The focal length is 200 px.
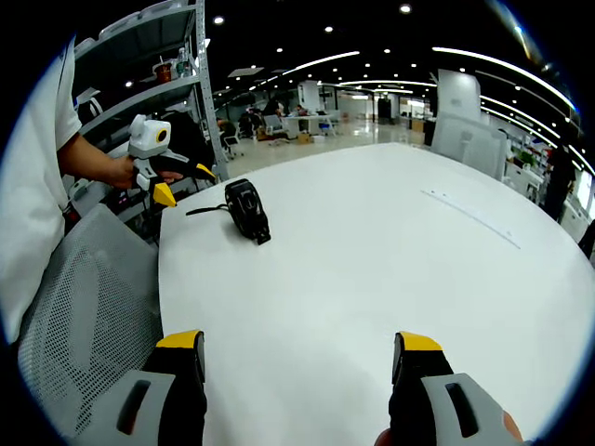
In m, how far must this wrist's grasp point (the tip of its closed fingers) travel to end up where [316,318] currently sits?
0.065

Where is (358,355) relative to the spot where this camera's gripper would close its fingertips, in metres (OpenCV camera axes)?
(0.048, 0.047, 0.023)

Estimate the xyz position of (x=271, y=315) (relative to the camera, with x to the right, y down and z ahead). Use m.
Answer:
(-0.029, 0.084, 0.192)

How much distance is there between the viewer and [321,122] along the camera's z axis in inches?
169.81

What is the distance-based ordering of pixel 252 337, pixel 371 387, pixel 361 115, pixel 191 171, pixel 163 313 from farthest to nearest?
pixel 361 115 > pixel 191 171 > pixel 163 313 > pixel 252 337 > pixel 371 387

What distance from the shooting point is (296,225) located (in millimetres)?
341

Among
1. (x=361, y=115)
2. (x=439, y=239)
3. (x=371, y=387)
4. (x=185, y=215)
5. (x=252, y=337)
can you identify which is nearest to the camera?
(x=371, y=387)

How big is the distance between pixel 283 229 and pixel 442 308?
10.54 inches

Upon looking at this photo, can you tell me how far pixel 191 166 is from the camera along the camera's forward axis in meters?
0.316

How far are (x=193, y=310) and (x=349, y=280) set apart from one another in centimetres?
19.1

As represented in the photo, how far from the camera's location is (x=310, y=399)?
12.1 cm

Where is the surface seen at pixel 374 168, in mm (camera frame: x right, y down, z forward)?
(226, -203, 549)

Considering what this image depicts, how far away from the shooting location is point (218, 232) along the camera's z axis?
1.161 feet

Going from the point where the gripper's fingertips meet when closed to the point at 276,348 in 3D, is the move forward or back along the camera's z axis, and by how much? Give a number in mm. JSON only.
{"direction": "forward", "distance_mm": 37}

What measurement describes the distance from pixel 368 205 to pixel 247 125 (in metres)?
5.752

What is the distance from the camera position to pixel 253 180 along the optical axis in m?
0.574

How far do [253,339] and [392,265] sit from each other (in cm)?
18.3

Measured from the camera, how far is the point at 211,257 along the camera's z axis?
29.3cm

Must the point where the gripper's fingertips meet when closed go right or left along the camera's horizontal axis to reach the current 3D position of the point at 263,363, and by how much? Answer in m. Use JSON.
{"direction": "left", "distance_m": 0.037}

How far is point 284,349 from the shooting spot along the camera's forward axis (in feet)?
0.528

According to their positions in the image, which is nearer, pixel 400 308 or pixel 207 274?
pixel 400 308

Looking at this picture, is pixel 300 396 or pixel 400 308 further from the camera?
pixel 400 308

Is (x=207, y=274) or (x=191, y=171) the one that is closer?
(x=207, y=274)

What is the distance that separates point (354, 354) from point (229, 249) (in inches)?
9.51

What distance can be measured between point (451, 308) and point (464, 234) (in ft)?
0.525

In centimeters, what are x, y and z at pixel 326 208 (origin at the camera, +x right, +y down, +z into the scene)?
(5.1, -5.0, 37.4)

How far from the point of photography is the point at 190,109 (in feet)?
4.002
